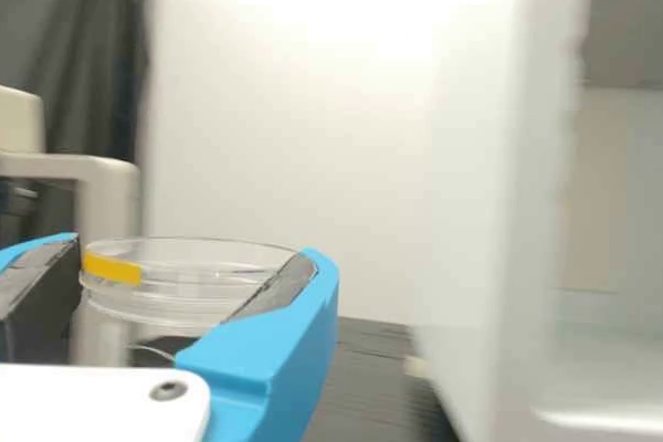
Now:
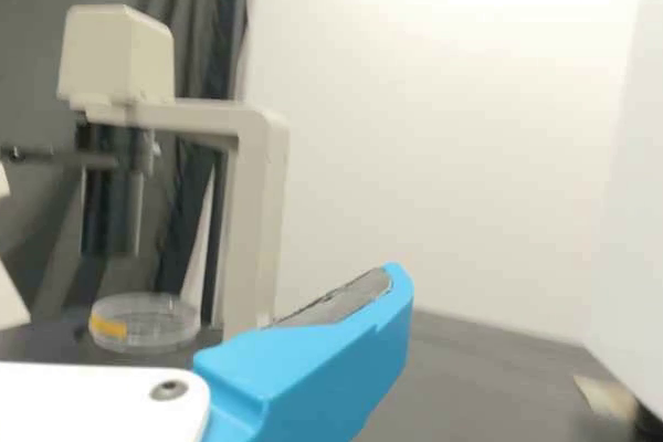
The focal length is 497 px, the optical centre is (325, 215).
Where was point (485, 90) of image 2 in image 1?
[364, 114]
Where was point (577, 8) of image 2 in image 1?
[433, 41]
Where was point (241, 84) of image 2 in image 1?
[145, 116]
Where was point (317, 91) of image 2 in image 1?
[217, 120]
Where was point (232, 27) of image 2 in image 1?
[133, 62]
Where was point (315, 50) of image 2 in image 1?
[213, 82]
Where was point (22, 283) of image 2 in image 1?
out of view
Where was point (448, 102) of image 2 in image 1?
[333, 126]
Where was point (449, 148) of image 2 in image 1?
[337, 167]
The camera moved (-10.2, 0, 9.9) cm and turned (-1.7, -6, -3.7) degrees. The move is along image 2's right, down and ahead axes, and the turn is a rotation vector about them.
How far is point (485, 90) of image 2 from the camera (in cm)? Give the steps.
Match in image 1: (364, 114)
Lens distortion: small
Without the rotation = (364, 114) rotated by (1.7, 6, 3.7) degrees = (424, 101)
Shift in x = 424 - 485 = -61 px
Pixels from centre = 424 - 325 = 99 px
Depth = (focal length * move right - pixels from centre * move ahead) / shift = (497 * (-10.2) - 99 * 9.9) / (-61) = (-5069.4 - 980.1) / (-61) = -6049.5 / (-61) = 99.2 cm
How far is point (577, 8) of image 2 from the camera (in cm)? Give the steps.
Match in image 1: (433, 41)
Lens distortion: small
Without the rotation = (433, 41) rotated by (1.7, 6, 3.7) degrees = (503, 28)
Shift in x = 503 - 577 = -74 px
Pixels from centre = 503 - 325 = 178 px
Depth = (focal length * move right - pixels from centre * move ahead) / shift = (497 * (-10.2) - 178 * 9.9) / (-74) = (-5069.4 - 1762.2) / (-74) = -6831.6 / (-74) = 92.3 cm
